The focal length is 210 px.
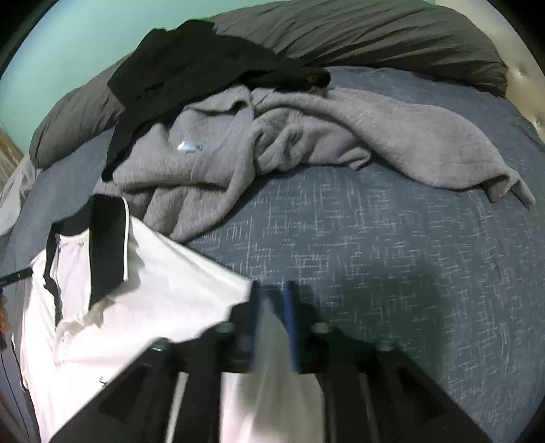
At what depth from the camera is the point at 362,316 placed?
11.7 cm

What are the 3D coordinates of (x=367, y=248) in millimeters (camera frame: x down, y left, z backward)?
(10, -69, -140)

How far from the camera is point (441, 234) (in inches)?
5.14

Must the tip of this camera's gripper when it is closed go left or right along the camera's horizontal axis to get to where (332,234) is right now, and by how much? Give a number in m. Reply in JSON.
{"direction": "right", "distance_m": 0.044}

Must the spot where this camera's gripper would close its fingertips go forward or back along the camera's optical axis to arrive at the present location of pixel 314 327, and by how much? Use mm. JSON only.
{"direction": "back", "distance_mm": 48}

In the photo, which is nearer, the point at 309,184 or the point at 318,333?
the point at 318,333

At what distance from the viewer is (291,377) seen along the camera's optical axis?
0.325ft

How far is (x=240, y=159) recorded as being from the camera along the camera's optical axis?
160mm

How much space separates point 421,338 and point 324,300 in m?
0.075

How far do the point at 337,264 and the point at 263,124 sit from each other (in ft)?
0.425

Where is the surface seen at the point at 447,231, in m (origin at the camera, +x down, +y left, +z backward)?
(-0.002, -0.148, -0.130)

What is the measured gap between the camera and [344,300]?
0.125 metres

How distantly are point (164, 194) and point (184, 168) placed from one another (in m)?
0.036

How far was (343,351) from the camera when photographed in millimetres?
66

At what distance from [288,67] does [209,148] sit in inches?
7.19

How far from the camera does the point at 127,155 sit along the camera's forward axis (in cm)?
19.2

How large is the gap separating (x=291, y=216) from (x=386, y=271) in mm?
83

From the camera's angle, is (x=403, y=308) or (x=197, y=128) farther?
(x=197, y=128)

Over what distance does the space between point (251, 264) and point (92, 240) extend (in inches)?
5.88

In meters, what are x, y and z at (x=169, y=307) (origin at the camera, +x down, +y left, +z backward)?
(0.050, 0.069, -0.124)

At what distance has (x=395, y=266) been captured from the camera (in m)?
0.128

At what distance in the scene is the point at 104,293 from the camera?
0.123 m

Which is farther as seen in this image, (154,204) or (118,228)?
(154,204)

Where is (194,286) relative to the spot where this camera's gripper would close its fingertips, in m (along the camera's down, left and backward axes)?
(-0.001, 0.053, -0.003)

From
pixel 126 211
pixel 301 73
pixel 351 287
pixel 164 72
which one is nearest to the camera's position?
pixel 351 287

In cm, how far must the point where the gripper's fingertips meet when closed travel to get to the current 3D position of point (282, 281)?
1.3

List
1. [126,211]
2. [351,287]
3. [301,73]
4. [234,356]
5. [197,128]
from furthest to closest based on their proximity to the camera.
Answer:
1. [301,73]
2. [197,128]
3. [126,211]
4. [351,287]
5. [234,356]
